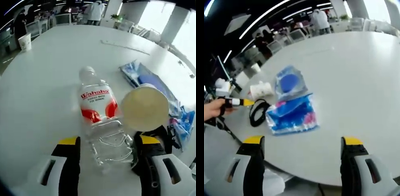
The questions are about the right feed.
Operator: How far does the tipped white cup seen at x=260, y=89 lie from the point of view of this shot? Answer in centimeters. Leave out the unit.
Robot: 31.8
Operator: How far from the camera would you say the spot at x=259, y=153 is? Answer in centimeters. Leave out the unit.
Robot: 6.8
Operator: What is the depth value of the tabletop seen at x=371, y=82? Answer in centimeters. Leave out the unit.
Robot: 19.5
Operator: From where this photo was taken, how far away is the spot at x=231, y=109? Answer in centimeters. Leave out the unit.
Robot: 29.1
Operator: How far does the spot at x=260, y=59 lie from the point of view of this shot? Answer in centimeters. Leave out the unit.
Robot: 384.7
